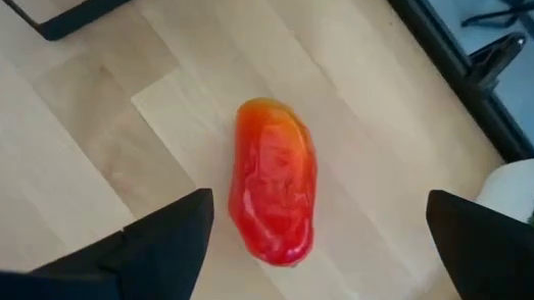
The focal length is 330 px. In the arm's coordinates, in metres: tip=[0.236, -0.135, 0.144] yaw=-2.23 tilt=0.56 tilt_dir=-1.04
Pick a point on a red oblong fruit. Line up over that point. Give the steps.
Red oblong fruit: at (273, 180)
Going straight down, the gripper lands at: (270, 202)
Error right in the image ≈ 0.001 m
Error up in the image ≈ 0.015 m
Image right, in the arm's axes = (cos(yaw), sin(yaw)) = (cos(-2.23), sin(-2.23)) = (-0.612, -0.790)
Image up, in the arm's axes = (-sin(yaw), cos(yaw)) = (0.790, -0.612)
Move = error right * image right + error up * image up = 0.001 * (-0.612, -0.790) + 0.015 * (0.790, -0.612) = (0.011, -0.010) m
New position = tip + move = (0.236, -0.135) + (0.011, -0.010) = (0.247, -0.145) m
Distance to move = sqrt(0.011^2 + (-0.010)^2) = 0.015 m
Lined up already (within 0.02 m)? 0.015 < 0.02, so yes
